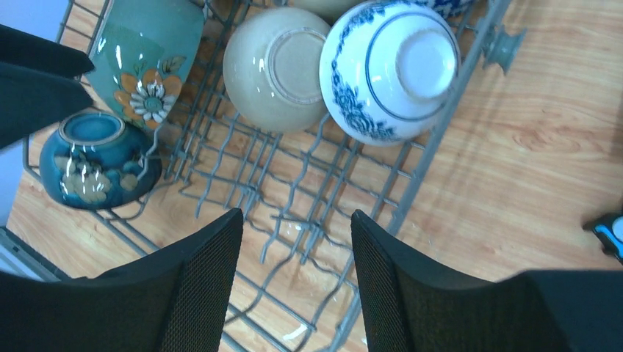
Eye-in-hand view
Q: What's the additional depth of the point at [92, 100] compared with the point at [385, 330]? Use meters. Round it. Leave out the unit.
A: 0.06
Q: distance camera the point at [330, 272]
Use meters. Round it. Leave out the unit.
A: 0.31
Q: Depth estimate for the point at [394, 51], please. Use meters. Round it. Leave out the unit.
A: 0.21
